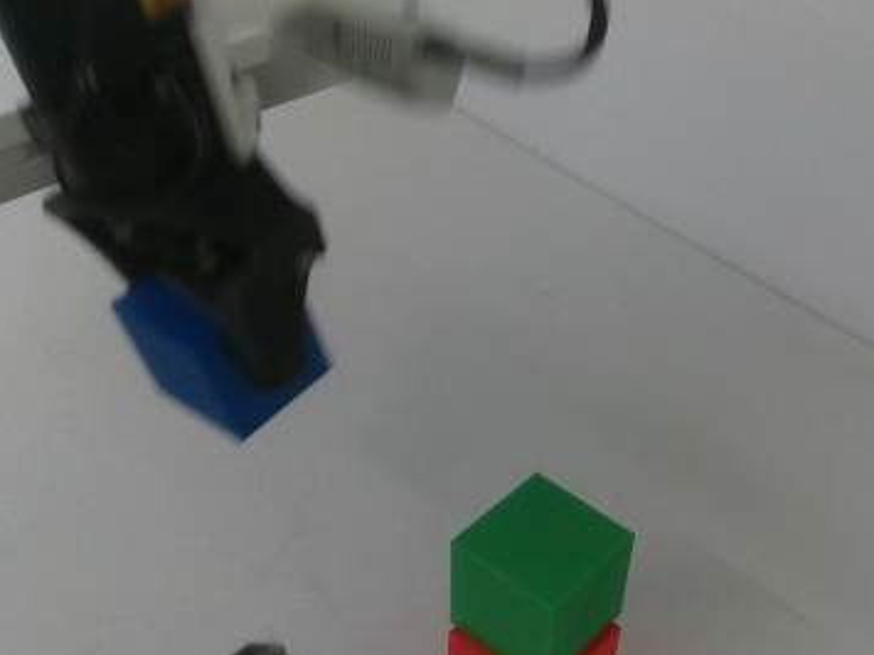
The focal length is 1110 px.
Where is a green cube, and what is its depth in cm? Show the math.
Pixel: (542, 557)
Opposite edges: (485, 647), (588, 505)
Size in pixels = sqrt((588 - 485)^2 + (647 - 505)^2) = 175 px
Actual size ≈ 7.0 cm
Distance from the camera = focal length * actual size / size in pixels = 1110 * 7.0 / 175 = 44.4 cm
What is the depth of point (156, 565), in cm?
52.1
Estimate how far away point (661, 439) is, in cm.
61.6
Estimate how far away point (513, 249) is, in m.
0.726
